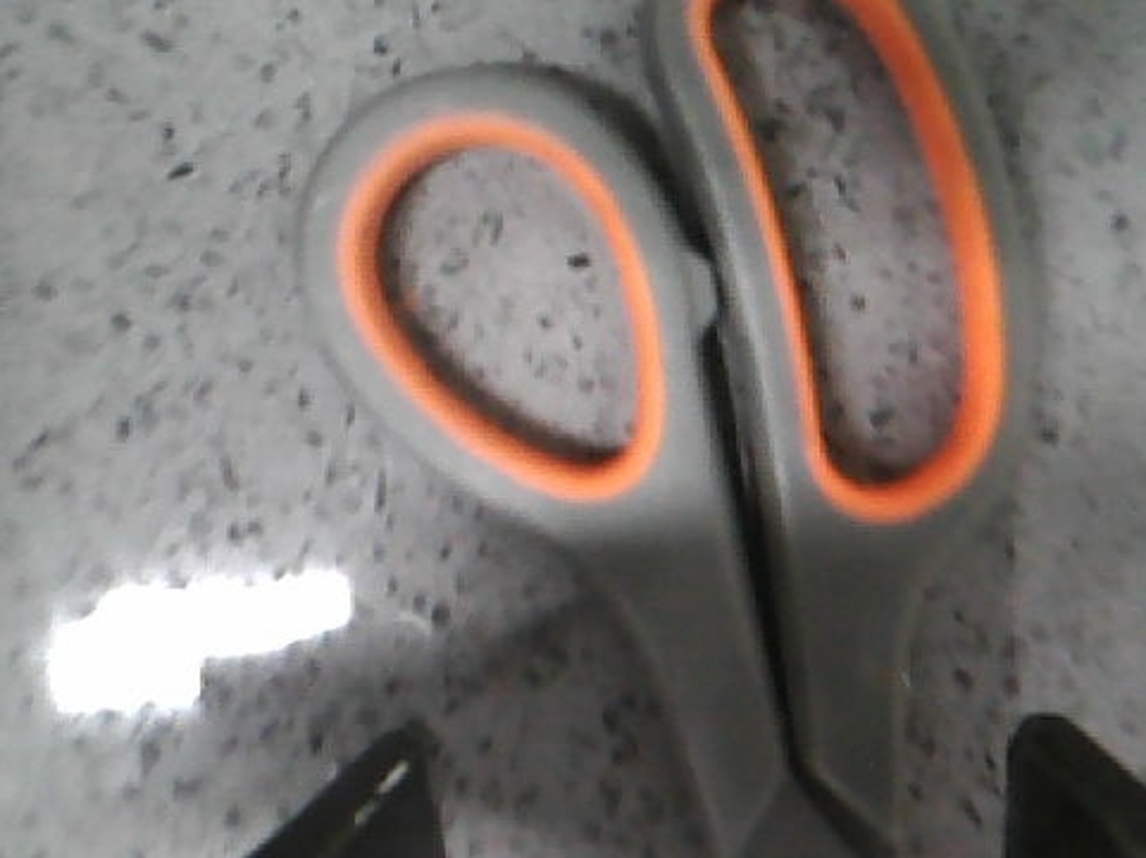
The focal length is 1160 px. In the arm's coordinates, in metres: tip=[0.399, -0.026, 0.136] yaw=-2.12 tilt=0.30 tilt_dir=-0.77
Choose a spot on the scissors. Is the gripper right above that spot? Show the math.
Scissors: pixel (773, 628)
Where the gripper would land: (720, 751)
Gap right in the picture ≈ 0.007 m
Gap up in the picture ≈ 0.014 m
Picture right, in the arm's axes = (cos(yaw), sin(yaw)) = (cos(-2.12), sin(-2.12)) = (-0.522, -0.853)
Picture up, in the arm's axes = (-sin(yaw), cos(yaw)) = (0.853, -0.522)
Move = gap right × picture right + gap up × picture up = 0.007 × (-0.522, -0.853) + 0.014 × (0.853, -0.522) = (0.008, -0.013) m
New position = tip + move = (0.399, -0.026) + (0.008, -0.013) = (0.407, -0.039) m
Length of the move = √(0.008² + (-0.013)²) = 0.015 m
Lined up (within 0.02 m)? 0.015 < 0.02, so yes
